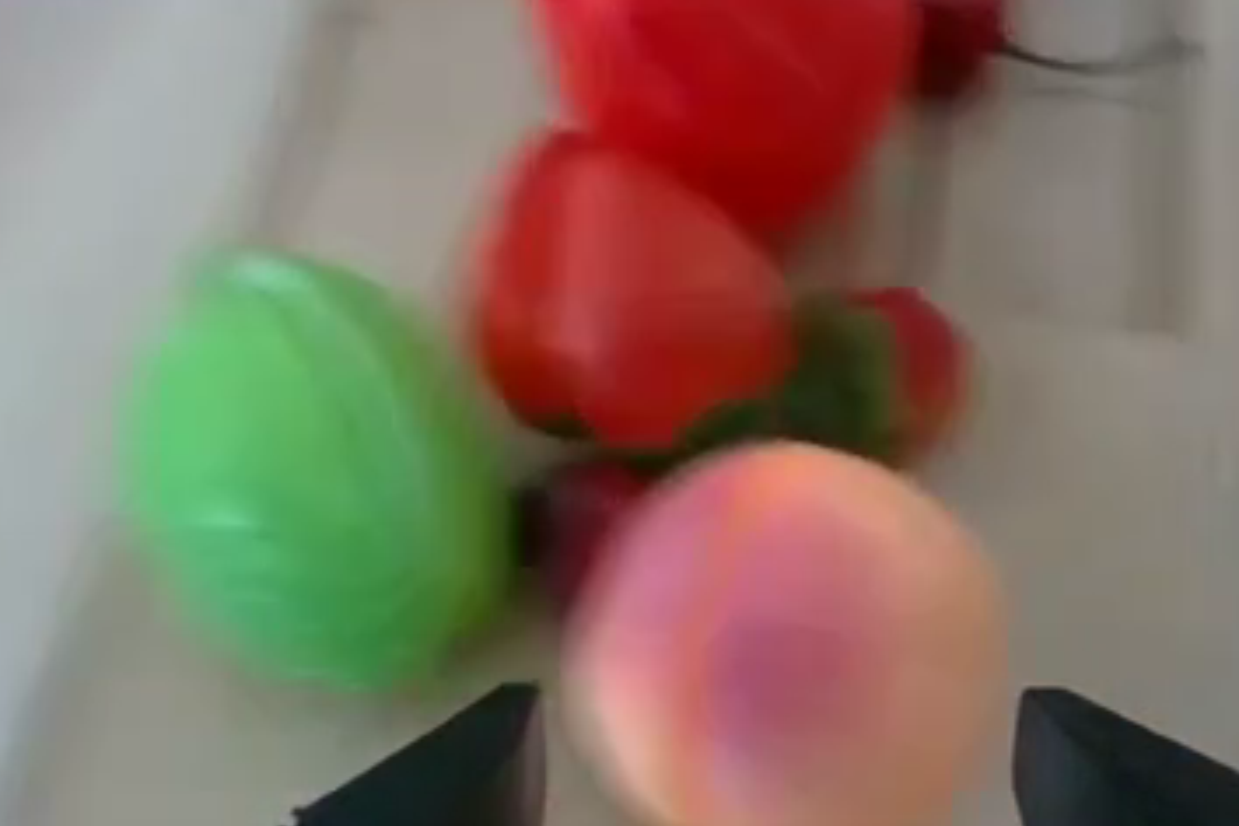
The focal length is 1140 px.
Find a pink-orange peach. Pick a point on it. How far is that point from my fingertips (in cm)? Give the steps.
Where the fingertips would meet: pixel (786, 735), depth ≈ 11.0 cm
Pink-orange peach: pixel (785, 698), depth ≈ 12.8 cm
Forward = object depth - fingertip depth = 12.8 - 11.0 = 1.8 cm
Right of the fingertips ≈ 0.2 cm
Down from the fingertips ≈ -0.1 cm
Distance = √(forward² + right² + down²) = √(1.8² + 0.2² + (-0.1)²) = 1.8 cm
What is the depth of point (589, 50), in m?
0.167
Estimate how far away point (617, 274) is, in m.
0.160
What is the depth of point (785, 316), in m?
0.173
